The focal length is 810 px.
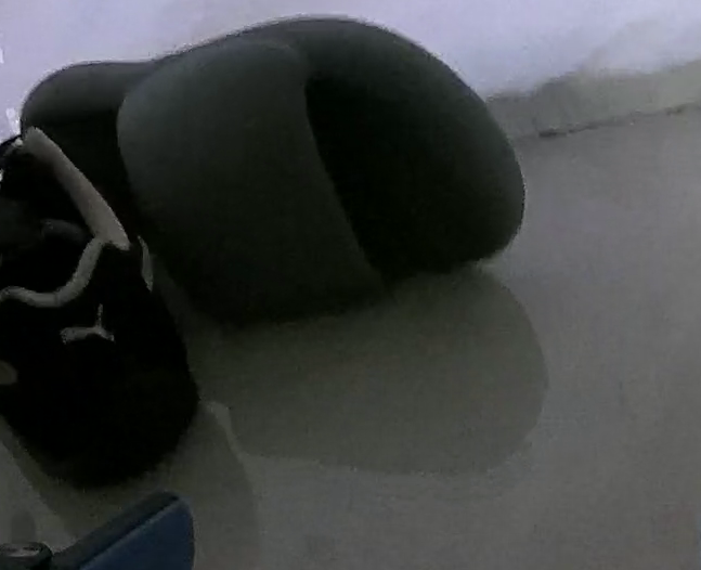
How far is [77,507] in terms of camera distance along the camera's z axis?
0.269 metres

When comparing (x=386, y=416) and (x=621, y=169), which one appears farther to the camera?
(x=621, y=169)

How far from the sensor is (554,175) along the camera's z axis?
0.384 metres

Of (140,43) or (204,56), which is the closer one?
(204,56)

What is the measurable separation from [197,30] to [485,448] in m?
0.267

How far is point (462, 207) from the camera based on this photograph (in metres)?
0.292

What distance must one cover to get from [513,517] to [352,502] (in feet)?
0.166

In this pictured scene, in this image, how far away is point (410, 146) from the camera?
27.8 cm

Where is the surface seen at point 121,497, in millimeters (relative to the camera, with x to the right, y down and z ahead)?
(-81, 73, 269)

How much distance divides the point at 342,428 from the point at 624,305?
0.115m

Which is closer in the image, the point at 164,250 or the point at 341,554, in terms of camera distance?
the point at 341,554

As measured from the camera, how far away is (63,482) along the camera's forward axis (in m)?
0.281

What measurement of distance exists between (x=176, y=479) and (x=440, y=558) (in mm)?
100

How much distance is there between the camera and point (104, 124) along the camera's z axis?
340 millimetres

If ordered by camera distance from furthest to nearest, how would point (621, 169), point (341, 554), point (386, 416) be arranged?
point (621, 169) → point (386, 416) → point (341, 554)

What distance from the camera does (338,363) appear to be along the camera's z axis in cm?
30.3

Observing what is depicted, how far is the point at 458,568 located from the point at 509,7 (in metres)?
0.290

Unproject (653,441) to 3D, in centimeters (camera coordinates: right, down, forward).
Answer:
(9.3, 4.9, 23.5)

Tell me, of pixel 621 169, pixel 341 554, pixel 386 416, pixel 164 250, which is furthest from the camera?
pixel 621 169

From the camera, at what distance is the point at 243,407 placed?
29.3cm

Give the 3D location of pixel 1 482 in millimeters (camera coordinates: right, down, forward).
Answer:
(-138, 75, 288)

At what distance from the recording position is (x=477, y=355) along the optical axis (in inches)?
11.34

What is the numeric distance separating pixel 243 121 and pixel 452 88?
75 millimetres
